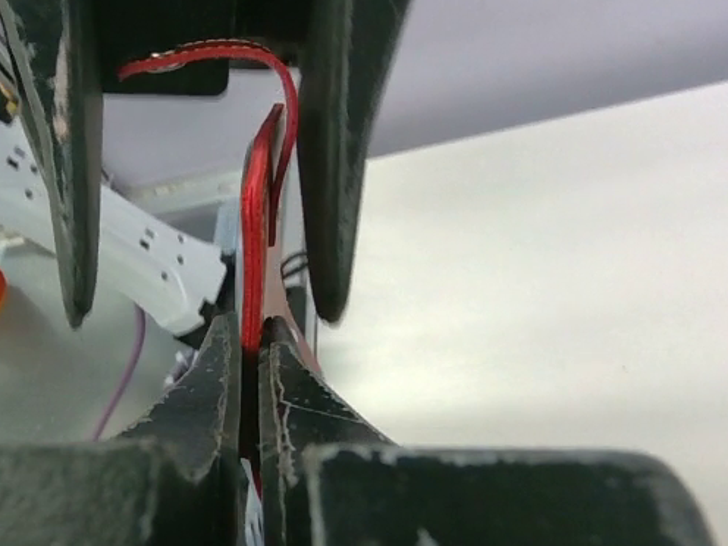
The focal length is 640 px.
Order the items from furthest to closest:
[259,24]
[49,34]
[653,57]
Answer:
1. [653,57]
2. [259,24]
3. [49,34]

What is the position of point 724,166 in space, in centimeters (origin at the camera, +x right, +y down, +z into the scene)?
(31.5, -9.5, 61.7)

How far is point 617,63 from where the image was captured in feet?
2.31

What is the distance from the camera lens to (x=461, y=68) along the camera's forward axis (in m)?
0.70

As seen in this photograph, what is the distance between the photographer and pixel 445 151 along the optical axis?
71.8cm

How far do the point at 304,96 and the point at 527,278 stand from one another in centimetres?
46.3

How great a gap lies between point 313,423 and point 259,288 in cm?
4.7

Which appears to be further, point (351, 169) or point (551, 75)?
point (551, 75)

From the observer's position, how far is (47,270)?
2.523 ft

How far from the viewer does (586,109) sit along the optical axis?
0.75 m

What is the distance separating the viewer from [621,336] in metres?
0.54

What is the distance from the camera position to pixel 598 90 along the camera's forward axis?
2.389 feet

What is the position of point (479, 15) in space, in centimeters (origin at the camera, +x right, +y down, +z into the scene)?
(11.2, -25.7, 65.2)

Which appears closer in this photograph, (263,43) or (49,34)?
(49,34)

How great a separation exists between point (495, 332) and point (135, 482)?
0.55 meters

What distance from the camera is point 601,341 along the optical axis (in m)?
0.54

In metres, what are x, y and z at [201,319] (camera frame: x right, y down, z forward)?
(-0.120, 0.034, 0.457)

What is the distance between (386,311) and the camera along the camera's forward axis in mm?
611

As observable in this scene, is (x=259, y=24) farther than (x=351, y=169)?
Yes

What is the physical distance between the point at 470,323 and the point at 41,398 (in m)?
0.46

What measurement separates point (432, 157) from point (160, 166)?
1.141 feet

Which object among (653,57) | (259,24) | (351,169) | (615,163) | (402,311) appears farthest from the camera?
(653,57)

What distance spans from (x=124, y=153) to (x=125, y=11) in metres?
0.67
